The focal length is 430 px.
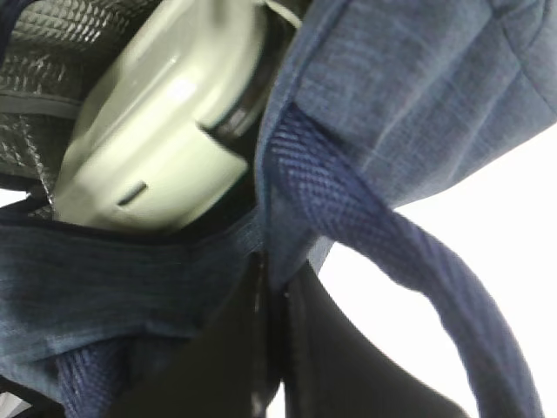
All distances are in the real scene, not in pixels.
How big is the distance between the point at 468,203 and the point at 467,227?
0.57 inches

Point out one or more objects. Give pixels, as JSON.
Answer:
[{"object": "rope handle", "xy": [418, 262]}]

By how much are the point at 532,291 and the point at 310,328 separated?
0.714 feet

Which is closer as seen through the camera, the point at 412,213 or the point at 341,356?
the point at 341,356

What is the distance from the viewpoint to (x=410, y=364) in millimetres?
274

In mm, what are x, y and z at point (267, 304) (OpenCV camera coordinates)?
(-3, 24, 94)

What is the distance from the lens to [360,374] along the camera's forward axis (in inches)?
2.60

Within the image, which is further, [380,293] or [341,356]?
[380,293]

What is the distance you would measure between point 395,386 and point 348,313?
22.7cm

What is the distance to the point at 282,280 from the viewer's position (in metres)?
0.100

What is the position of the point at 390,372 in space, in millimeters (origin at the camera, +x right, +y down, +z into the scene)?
(17, 28, 67)

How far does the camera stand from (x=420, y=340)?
0.270 m

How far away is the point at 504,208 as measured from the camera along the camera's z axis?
0.248m

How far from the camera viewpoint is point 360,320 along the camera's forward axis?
280 millimetres

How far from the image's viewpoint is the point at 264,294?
94 millimetres

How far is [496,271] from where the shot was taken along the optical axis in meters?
0.251

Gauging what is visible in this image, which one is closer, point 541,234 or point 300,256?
point 300,256

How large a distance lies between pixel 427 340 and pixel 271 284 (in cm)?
20.6
